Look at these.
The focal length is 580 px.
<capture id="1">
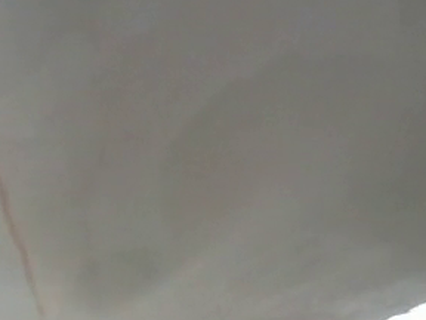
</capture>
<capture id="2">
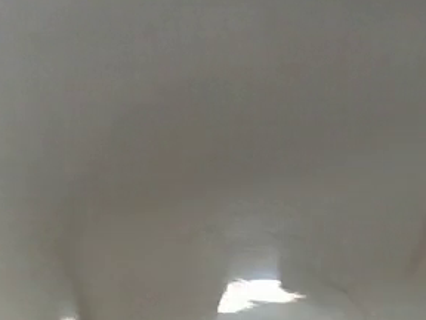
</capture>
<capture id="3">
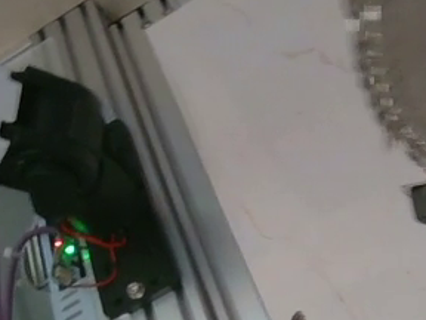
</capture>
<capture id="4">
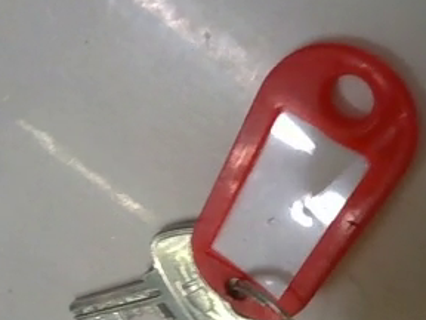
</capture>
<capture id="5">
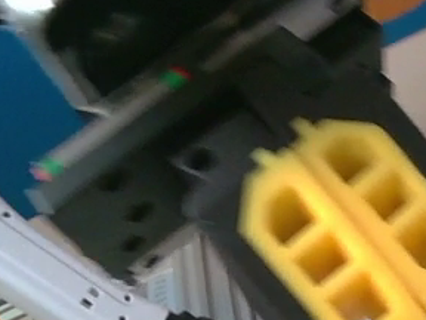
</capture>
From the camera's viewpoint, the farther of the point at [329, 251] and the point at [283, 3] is the point at [283, 3].
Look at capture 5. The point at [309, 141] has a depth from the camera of 125 millimeters.
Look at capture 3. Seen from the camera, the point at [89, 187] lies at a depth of 441 millimeters.
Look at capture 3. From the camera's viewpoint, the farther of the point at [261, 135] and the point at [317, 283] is the point at [261, 135].
